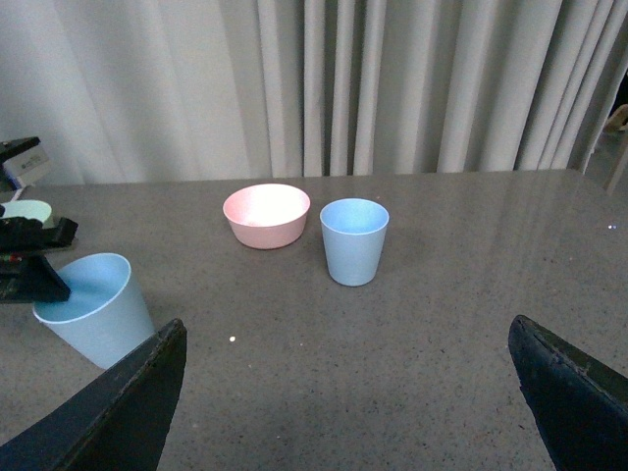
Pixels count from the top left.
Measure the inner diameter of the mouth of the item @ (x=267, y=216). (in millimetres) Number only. 109
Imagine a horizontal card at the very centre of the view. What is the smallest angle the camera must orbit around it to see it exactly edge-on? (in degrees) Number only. 33
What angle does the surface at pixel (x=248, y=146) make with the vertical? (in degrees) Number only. 5
